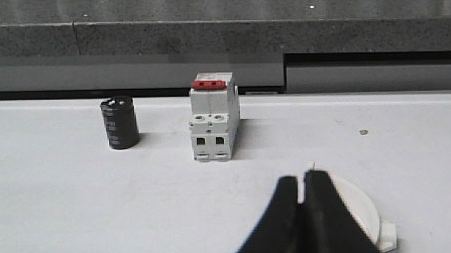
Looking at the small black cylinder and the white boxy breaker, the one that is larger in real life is the white boxy breaker.
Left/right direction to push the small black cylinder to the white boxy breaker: right.
